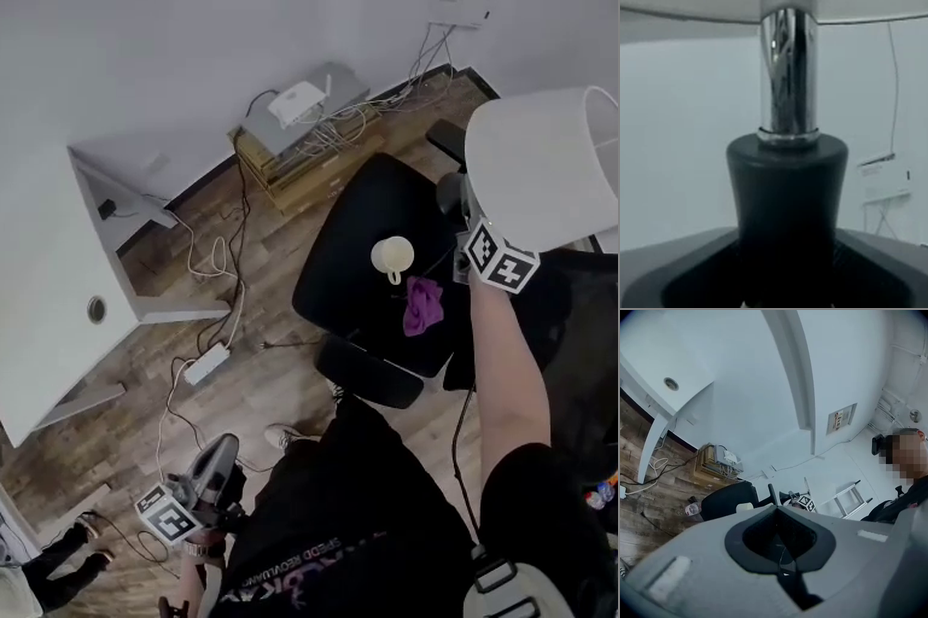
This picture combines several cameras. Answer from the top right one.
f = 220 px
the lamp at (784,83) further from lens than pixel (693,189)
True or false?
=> false
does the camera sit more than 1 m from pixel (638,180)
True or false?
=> false
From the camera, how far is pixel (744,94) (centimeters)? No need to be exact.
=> Roughly 82 cm from the viewpoint.
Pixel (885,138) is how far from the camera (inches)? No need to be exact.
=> It's about 38 in away.
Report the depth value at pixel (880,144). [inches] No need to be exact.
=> Close to 38 in.
